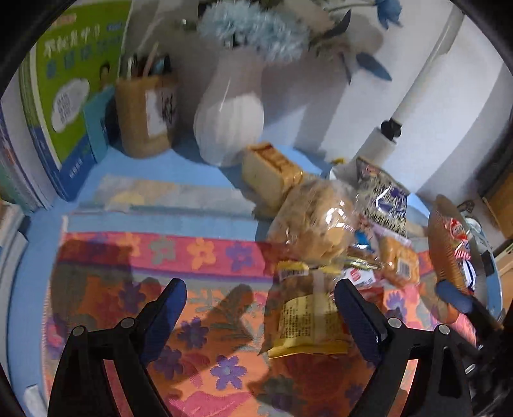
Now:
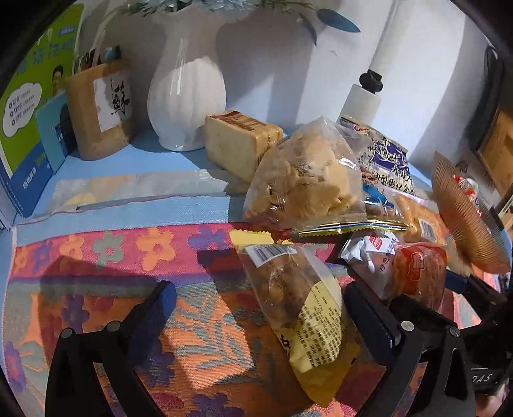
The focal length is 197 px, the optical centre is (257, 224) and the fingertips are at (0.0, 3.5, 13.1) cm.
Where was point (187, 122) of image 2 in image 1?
[228, 145]
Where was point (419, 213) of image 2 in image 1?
[401, 254]
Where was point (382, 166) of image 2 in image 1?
[382, 208]
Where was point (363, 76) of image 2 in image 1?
[384, 123]
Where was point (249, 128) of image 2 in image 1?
[280, 168]
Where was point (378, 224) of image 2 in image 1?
[359, 262]
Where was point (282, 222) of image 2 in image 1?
[292, 253]
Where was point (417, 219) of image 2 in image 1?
[397, 259]
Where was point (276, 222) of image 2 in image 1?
[288, 251]
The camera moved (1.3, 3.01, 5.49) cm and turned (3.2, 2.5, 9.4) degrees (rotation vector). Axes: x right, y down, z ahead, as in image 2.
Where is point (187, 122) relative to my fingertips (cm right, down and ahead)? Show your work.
In image 1: (228, 145)
Lens distortion: too large to triangulate
Estimated depth ≈ 17.0 cm
Right of the camera ≈ -7.0 cm
Down from the camera ≈ -10.4 cm
From the fingertips = (right, down, depth) - fingertips = (-7.0, -10.4, 17.0) - (0.0, 3.5, 13.1) = (-7.0, -13.9, 3.9) cm
Between the fingers? no
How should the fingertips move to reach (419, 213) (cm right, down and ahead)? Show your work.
In image 1: (401, 254)
Lens distortion: too large to triangulate
Estimated depth ≈ 14.8 cm
Right of the camera ≈ 16.3 cm
Down from the camera ≈ -1.1 cm
From the fingertips = (right, down, depth) - fingertips = (16.3, -1.1, 14.8) - (0.0, 3.5, 13.1) = (16.3, -4.6, 1.7) cm
Between the fingers? no
